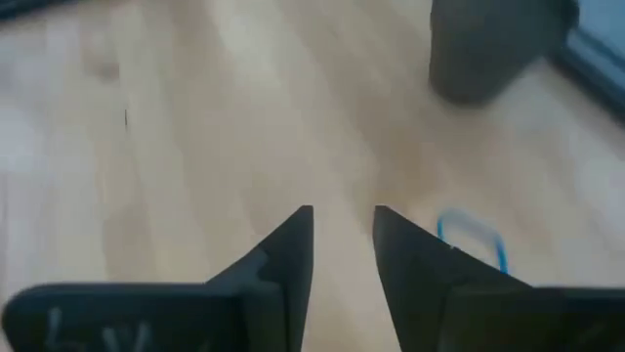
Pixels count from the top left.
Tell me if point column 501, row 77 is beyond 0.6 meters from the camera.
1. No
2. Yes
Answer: 1
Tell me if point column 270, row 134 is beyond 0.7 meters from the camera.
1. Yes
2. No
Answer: 2
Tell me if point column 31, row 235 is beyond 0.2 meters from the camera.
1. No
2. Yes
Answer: 2
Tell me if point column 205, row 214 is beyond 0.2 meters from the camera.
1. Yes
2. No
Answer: 1
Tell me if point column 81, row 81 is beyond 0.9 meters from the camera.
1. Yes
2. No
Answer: 2
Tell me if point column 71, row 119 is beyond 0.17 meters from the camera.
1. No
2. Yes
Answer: 2
